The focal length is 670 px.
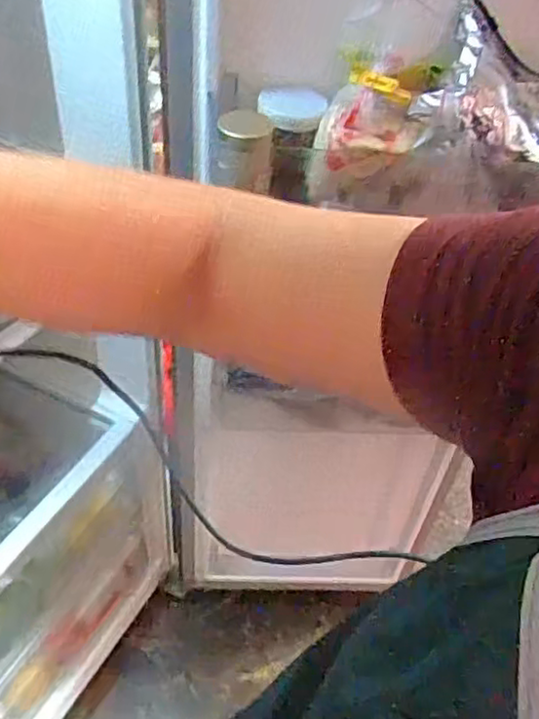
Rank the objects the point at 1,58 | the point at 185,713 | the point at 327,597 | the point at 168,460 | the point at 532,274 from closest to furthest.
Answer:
the point at 532,274 < the point at 1,58 < the point at 168,460 < the point at 185,713 < the point at 327,597

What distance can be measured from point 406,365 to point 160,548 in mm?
1168

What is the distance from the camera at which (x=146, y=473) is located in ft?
4.001

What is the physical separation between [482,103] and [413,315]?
0.441m

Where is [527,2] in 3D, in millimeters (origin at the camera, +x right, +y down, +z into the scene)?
(271, -374, 703)

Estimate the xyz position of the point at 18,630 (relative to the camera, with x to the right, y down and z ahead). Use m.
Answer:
(-0.405, 0.438, 1.067)

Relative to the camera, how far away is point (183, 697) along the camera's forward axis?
1.384m

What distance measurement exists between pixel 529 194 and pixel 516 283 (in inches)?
18.03

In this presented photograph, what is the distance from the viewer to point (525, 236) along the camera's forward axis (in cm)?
28.4

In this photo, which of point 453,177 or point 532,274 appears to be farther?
point 453,177

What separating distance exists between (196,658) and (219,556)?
27.6 cm

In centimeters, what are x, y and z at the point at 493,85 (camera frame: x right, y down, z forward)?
(21.8, -26.6, 64.9)

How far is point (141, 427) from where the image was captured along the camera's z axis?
1.167 m

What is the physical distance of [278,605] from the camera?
1548mm

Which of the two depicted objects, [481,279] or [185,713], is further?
[185,713]

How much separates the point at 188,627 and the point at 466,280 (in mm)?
1389

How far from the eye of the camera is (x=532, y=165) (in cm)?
68.0

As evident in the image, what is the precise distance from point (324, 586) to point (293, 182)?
40.74 inches

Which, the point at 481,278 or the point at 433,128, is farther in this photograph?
the point at 433,128

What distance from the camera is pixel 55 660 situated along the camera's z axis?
116.2cm

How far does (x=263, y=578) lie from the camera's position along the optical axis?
143.5cm

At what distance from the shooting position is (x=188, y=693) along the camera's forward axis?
1.389 metres

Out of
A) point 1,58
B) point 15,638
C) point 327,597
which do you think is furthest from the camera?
point 327,597
